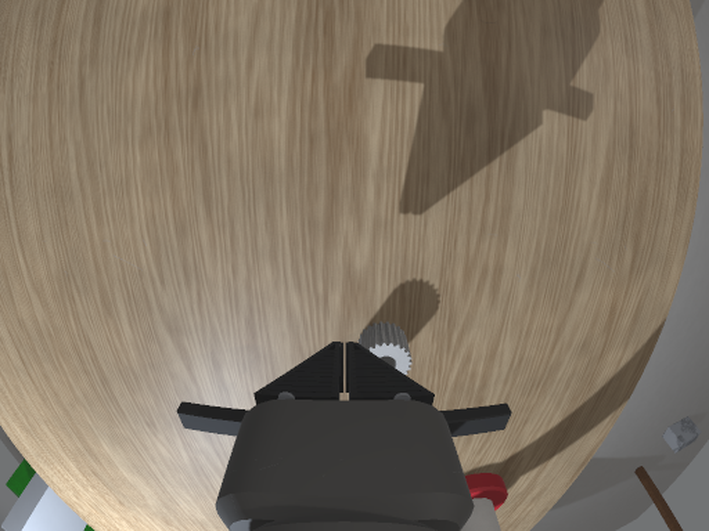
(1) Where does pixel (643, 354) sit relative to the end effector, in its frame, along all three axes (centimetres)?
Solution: 27.6 centimetres to the right, 6.6 centimetres down, 3.7 centimetres forward
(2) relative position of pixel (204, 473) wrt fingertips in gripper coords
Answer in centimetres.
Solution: 14.8 centimetres to the left, 20.4 centimetres down, 4.9 centimetres forward
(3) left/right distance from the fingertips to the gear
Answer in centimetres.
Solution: 2.3 centimetres to the right
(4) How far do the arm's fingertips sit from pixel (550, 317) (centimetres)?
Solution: 14.4 centimetres
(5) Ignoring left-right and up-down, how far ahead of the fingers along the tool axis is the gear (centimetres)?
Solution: 2.1 centimetres
